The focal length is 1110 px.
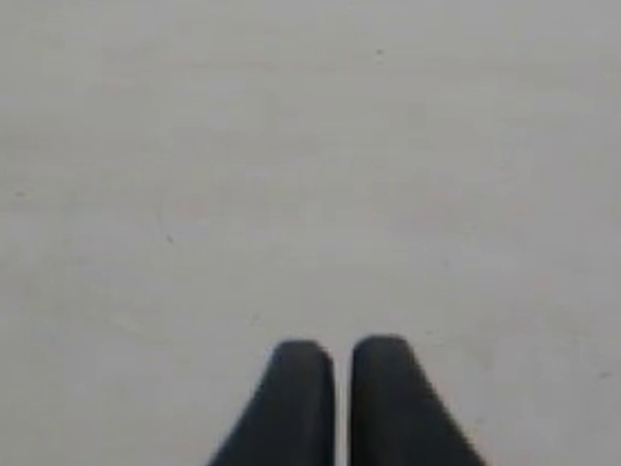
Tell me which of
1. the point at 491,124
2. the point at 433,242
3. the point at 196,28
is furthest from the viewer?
the point at 196,28

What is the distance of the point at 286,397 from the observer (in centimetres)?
10.3

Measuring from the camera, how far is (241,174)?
1.379 feet

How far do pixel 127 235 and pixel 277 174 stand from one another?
61 millimetres

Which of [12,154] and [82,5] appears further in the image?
[82,5]

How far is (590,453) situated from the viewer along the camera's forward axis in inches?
12.52

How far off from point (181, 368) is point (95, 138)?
0.424ft

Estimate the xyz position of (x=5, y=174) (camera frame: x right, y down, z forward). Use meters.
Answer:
(-0.116, -0.023, 0.428)

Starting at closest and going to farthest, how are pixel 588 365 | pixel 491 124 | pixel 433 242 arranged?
pixel 588 365 → pixel 433 242 → pixel 491 124

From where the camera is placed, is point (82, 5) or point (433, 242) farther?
point (82, 5)

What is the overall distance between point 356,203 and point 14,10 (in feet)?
0.714

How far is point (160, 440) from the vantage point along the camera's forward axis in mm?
330

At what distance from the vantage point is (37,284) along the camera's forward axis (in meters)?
0.382

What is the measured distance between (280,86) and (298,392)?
0.367 metres

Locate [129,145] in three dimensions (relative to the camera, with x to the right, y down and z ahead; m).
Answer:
(-0.071, -0.035, 0.437)

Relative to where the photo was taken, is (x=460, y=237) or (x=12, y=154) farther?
(x=12, y=154)

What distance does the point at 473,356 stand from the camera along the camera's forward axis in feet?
1.136

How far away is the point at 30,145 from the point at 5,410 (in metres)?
0.133

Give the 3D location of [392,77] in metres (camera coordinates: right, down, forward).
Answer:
(0.035, -0.066, 0.464)

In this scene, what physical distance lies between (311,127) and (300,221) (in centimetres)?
5.7

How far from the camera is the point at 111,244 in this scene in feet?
1.293

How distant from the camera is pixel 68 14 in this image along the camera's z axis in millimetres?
516

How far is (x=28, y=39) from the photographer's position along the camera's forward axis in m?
0.502
